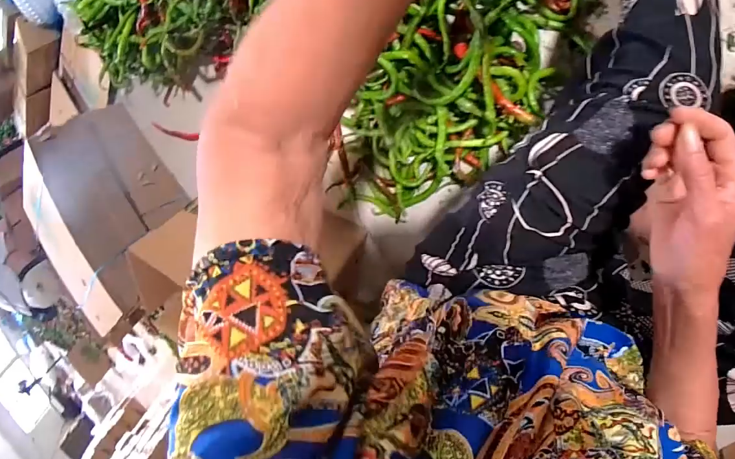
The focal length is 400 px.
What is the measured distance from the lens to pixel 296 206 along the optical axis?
220mm

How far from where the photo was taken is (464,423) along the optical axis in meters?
0.190

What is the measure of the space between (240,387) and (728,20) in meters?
0.680

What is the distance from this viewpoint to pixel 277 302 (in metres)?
0.175

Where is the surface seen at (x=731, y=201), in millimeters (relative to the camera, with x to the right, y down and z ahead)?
(232, -14, 176)

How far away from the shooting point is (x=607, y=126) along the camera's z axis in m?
0.255

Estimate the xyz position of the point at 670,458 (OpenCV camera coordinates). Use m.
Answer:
(0.191, 0.166, 0.177)

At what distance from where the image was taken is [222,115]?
8.00 inches

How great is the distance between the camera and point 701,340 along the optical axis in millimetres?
210

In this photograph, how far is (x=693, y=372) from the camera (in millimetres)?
226

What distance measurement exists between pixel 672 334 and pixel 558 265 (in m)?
0.126

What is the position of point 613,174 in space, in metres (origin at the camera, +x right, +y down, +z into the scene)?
(0.193, -0.042, 0.268)

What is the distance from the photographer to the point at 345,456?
15.8 cm

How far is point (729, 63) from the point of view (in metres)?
0.357
